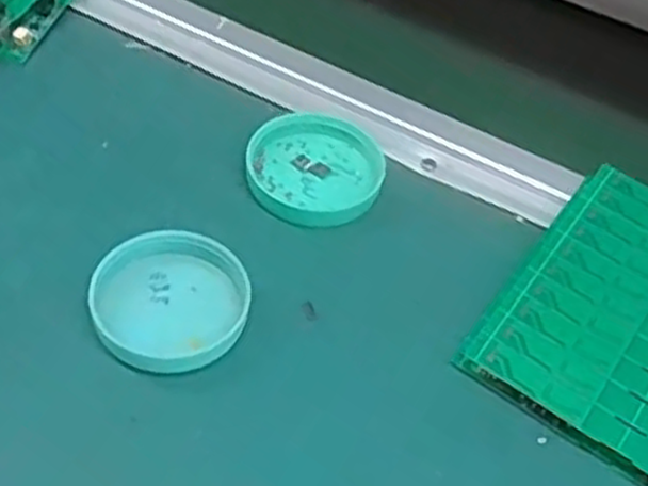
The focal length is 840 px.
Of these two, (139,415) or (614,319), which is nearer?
(139,415)

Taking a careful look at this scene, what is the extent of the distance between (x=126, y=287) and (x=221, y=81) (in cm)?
15.4

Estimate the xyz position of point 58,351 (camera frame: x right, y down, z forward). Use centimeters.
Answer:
(-10.6, 4.3, 33.3)

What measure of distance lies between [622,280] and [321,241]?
0.14m

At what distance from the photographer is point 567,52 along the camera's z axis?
59.4cm

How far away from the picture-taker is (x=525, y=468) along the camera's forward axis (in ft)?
1.07

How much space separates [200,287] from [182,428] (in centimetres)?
6.8

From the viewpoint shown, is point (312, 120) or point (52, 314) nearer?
point (52, 314)

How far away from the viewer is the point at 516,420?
34.2cm

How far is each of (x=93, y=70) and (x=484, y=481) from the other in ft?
0.95

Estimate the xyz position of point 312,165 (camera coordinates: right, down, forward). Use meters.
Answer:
(-0.006, -0.038, 0.416)

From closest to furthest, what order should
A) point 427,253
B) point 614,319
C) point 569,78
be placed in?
point 614,319, point 427,253, point 569,78

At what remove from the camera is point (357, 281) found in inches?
15.00

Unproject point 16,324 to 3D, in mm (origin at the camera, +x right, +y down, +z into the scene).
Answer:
(-125, 33, 339)

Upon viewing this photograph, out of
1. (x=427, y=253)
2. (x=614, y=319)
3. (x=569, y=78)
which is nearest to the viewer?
(x=614, y=319)

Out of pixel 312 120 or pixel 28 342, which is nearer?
pixel 28 342

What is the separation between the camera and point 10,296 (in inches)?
13.75

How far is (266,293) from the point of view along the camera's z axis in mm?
363

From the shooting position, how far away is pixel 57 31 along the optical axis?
46.6 cm

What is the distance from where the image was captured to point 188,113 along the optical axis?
0.43m

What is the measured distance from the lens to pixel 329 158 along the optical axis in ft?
1.38

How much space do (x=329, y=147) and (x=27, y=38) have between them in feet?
0.58

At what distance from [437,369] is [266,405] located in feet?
0.24
